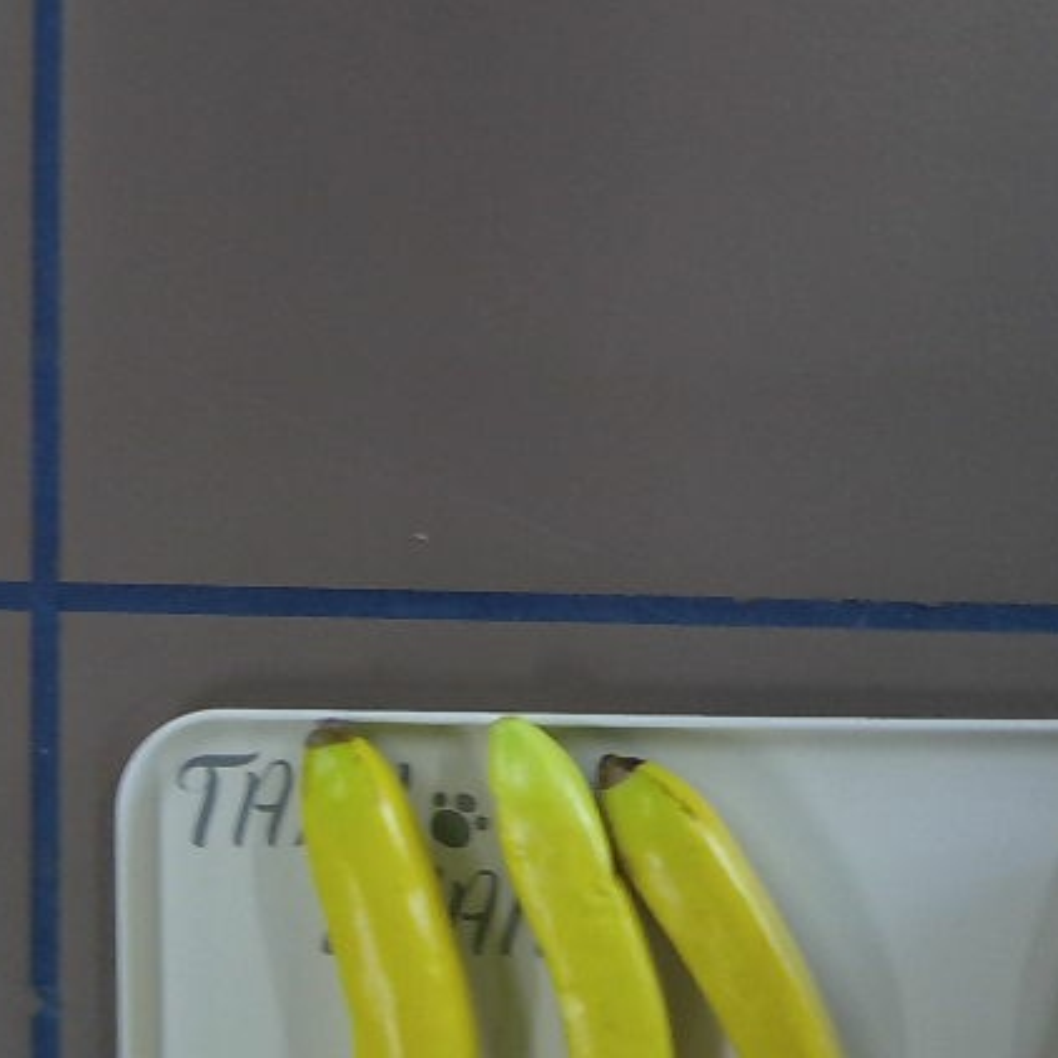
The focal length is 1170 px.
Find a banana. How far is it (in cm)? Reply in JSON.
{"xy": [402, 968], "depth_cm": 35.7}
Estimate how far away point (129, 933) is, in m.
0.386
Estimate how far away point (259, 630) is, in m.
0.396
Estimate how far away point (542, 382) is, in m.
0.398
